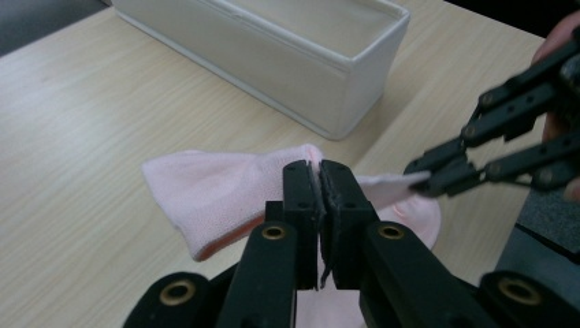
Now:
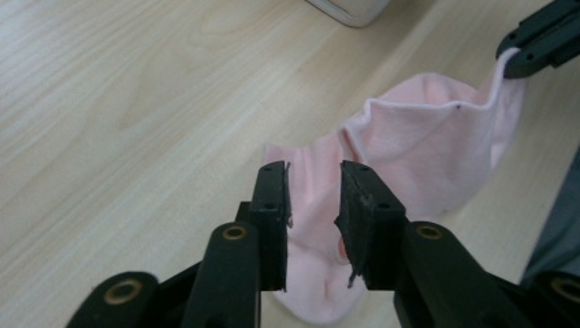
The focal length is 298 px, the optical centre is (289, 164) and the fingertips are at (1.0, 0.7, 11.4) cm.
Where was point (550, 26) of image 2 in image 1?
[445, 163]
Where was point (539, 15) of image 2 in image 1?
[435, 151]
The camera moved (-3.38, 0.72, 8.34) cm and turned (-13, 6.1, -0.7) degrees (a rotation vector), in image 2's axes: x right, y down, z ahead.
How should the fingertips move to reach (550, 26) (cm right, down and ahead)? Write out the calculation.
Match in image 1: (445, 163)
Lens distortion: small
With the camera's turn undone = (445, 163) rotated by (13, -6.1, 0.7) degrees = (410, 98)
Disparity in x = 410 - 550 = -140 px
Pixels from centre = 410 - 289 = 121 px
Depth = (focal length × move right - pixels from centre × move ahead) / disparity = (298 × (-3.38) - 121 × 8.34) / (-140) = (-1007.24 - 1009.14) / (-140) = -2016.38 / (-140) = 14.4 cm
Right of the camera = (x - centre x) × depth / focal length = (550 - 289) × 14.4 / 298 = 12.6 cm
Down from the camera = (y - centre y) × depth / focal length = (26 - 164) × 14.4 / 298 = -6.7 cm
From the fingertips = (right, down, depth) - fingertips = (12.6, -6.7, 14.4) - (1.0, 0.7, 11.4) = (11.6, -7.4, 3.0) cm
Between the fingers? no
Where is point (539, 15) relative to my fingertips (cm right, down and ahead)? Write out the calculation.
Match in image 1: (435, 151)
Lens distortion: small
With the camera's turn undone = (435, 151) rotated by (13, -6.1, 0.7) degrees = (402, 85)
Disparity in x = 402 - 539 = -137 px
Pixels from centre = 402 - 289 = 113 px
Depth = (focal length × move right - pixels from centre × move ahead) / disparity = (298 × (-3.38) - 113 × 8.34) / (-137) = (-1007.24 - 942.42) / (-137) = -1949.66 / (-137) = 14.2 cm
Right of the camera = (x - centre x) × depth / focal length = (539 - 289) × 14.2 / 298 = 11.9 cm
Down from the camera = (y - centre y) × depth / focal length = (15 - 164) × 14.2 / 298 = -7.1 cm
From the fingertips = (right, down, depth) - fingertips = (11.9, -7.1, 14.2) - (1.0, 0.7, 11.4) = (10.9, -7.8, 2.8) cm
Between the fingers? no
